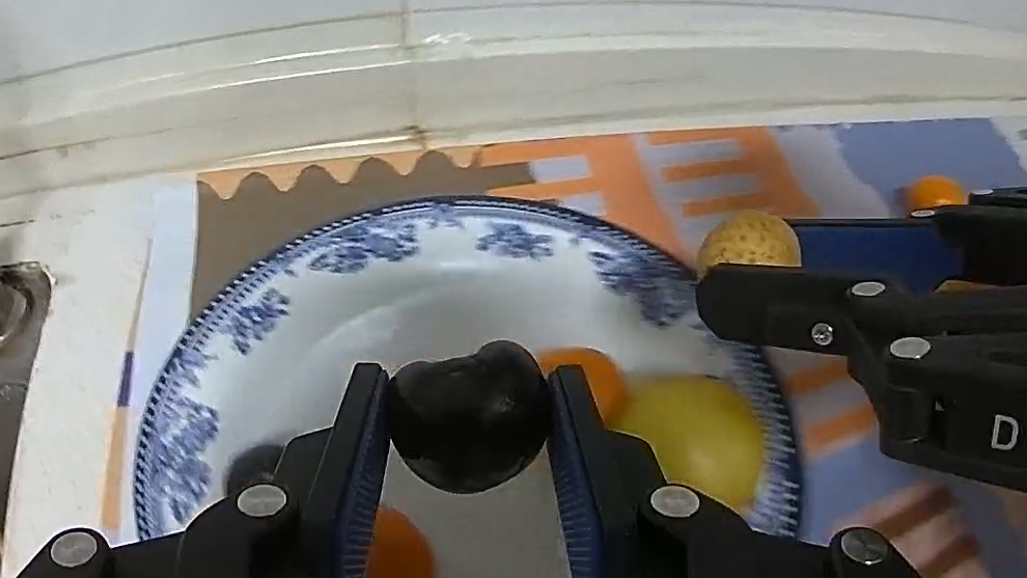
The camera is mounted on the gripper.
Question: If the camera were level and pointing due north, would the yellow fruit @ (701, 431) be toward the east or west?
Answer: East.

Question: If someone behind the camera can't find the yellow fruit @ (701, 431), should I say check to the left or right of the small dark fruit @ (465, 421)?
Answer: Right.

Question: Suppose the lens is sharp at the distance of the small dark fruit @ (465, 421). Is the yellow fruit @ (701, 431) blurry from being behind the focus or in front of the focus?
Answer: Behind the focus.

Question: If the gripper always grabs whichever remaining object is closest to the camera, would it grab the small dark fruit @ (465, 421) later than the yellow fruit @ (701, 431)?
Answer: No.

